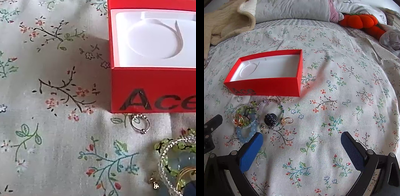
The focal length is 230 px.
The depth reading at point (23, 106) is 0.186 m.
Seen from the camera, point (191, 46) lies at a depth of 0.189 m.
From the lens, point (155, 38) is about 0.197 m away.
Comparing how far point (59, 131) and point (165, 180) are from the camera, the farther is point (59, 131).
